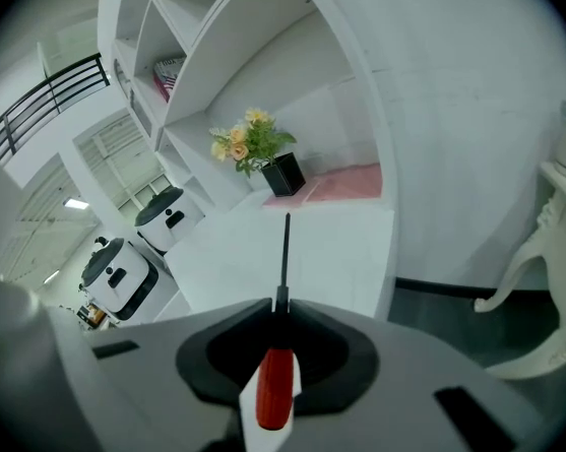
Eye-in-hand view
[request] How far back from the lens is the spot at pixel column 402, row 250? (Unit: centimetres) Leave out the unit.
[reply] 60.2
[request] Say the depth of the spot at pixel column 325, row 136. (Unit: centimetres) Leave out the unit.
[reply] 47.5
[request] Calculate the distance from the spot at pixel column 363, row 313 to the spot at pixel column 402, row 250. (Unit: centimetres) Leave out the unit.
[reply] 62.9
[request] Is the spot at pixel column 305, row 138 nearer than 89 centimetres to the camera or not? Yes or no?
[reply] Yes
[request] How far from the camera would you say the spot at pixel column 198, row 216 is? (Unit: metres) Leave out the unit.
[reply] 1.303
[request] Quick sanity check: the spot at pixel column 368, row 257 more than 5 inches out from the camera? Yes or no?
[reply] Yes
